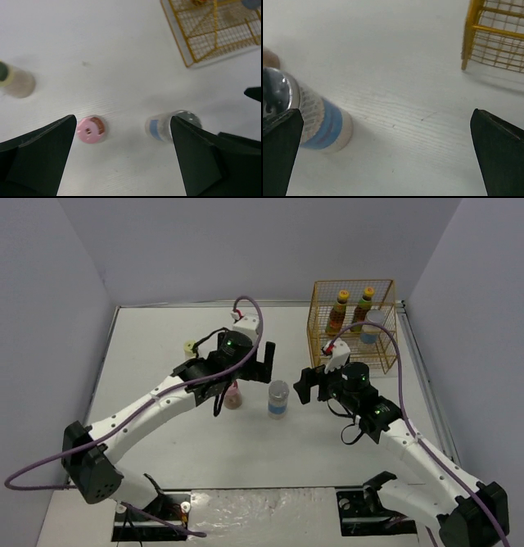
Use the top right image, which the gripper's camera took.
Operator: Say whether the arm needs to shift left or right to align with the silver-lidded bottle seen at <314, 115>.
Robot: left
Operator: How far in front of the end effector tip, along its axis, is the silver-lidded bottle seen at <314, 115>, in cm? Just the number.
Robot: 5.7
